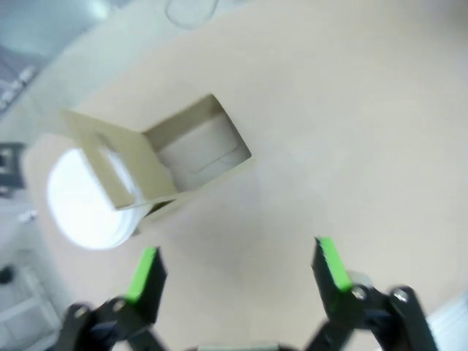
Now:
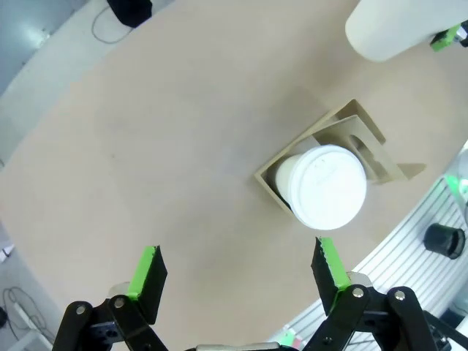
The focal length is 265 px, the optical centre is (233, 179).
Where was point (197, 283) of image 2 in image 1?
[252, 317]
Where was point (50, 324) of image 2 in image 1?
[56, 296]
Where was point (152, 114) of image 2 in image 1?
[243, 111]
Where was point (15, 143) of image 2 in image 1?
[62, 109]
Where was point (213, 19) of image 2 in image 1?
[328, 19]
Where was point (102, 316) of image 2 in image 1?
on the gripper
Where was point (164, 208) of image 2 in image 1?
[236, 227]
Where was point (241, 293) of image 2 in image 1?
[297, 336]
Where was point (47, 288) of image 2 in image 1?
[68, 280]
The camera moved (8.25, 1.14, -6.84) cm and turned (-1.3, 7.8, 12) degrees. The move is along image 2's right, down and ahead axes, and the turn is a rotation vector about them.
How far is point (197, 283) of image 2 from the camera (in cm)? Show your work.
Same point in image 1: (252, 317)
Lens distortion: too large to triangulate
Depth ≈ 43.2 cm
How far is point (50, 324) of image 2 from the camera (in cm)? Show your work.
Same point in image 1: (56, 296)
Lens distortion: too large to triangulate
Depth ≈ 134.4 cm
